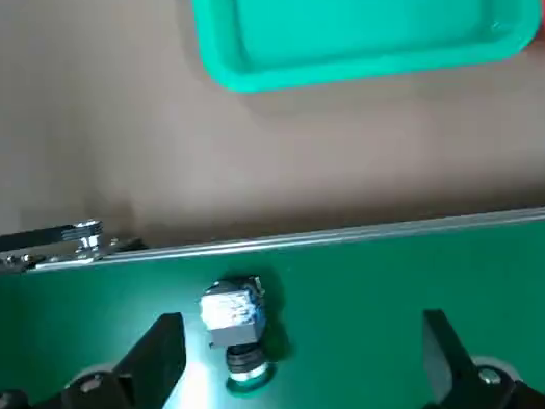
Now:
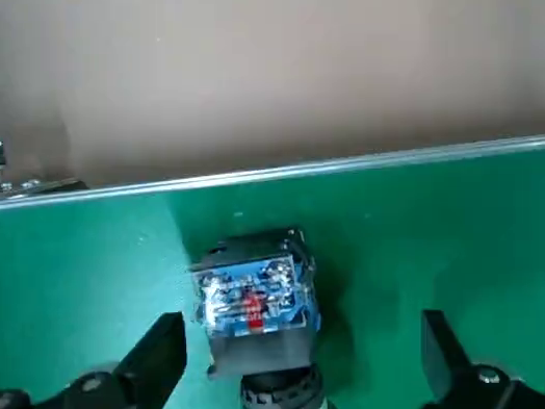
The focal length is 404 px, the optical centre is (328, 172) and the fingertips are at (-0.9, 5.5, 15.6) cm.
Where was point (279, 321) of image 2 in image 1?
[241, 321]
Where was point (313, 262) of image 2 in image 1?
[262, 293]
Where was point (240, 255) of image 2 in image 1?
[225, 290]
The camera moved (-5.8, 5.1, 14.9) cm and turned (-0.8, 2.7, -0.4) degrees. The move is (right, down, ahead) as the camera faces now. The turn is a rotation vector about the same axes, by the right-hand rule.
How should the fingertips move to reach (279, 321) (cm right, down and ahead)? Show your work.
Match in image 1: (241, 321)
Lens distortion: small
With the camera's turn undone = (241, 321) rotated by (0.8, -2.7, 0.4) degrees = (220, 316)
Parallax in x = 220 - 279 = -59 px
Pixels from centre = 220 - 328 = -108 px
Depth = (focal length * move right - pixels from centre * move ahead) / parallax = (404 * (-5.8) - (-108) * 14.9) / (-59) = (-2343.2 - (-1609.2)) / (-59) = -734 / (-59) = 12.4 cm
Right of the camera = (x - centre x) * depth / focal length = (279 - 328) * 12.4 / 404 = -1.5 cm
Down from the camera = (y - centre y) * depth / focal length = (321 - 172) * 12.4 / 404 = 4.6 cm
Offset = (right, down, depth) - fingertips = (-1.5, 4.6, 12.4) - (-0.9, 5.5, 15.6) = (-0.6, -0.9, -3.2) cm
Between the fingers? maybe
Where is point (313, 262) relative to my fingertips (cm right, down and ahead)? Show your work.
Match in image 1: (262, 293)
Lens distortion: small
With the camera's turn undone = (262, 293) rotated by (0.8, -2.7, 0.4) degrees = (242, 287)
Parallax in x = 242 - 313 = -71 px
Pixels from centre = 242 - 328 = -86 px
Depth = (focal length * move right - pixels from centre * move ahead) / parallax = (404 * (-5.8) - (-86) * 14.9) / (-71) = (-2343.2 - (-1281.4)) / (-71) = -1061.8 / (-71) = 15.0 cm
Right of the camera = (x - centre x) * depth / focal length = (313 - 328) * 15.0 / 404 = -0.6 cm
Down from the camera = (y - centre y) * depth / focal length = (262 - 172) * 15.0 / 404 = 3.3 cm
Offset = (right, down, depth) - fingertips = (-0.6, 3.3, 15.0) - (-0.9, 5.5, 15.6) = (0.3, -2.2, -0.6) cm
Between the fingers? no
